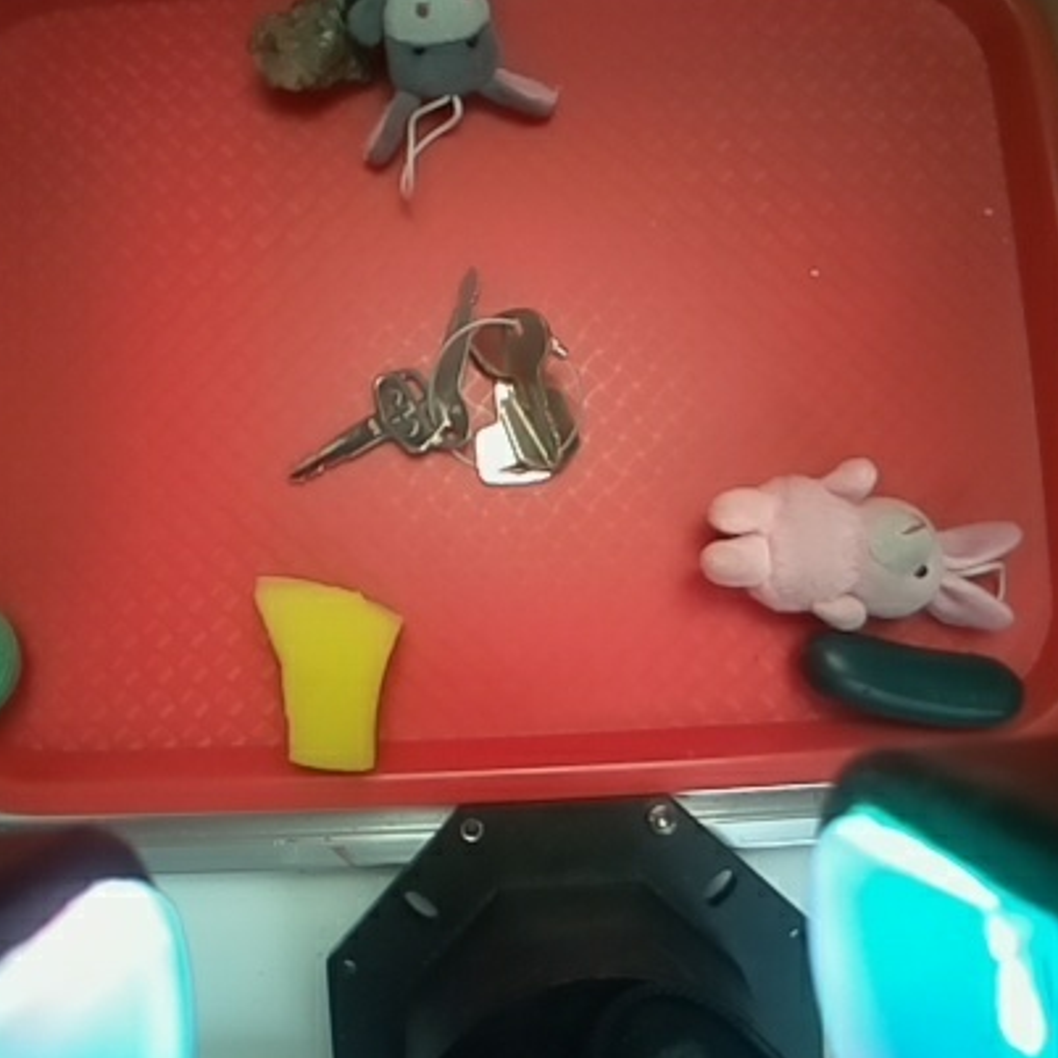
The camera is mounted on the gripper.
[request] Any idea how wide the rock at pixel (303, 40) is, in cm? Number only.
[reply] 3.2
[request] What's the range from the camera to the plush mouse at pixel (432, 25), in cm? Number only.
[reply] 26.1
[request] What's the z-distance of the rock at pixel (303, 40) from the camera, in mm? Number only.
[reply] 271
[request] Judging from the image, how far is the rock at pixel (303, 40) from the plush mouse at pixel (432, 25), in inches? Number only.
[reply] 1.7
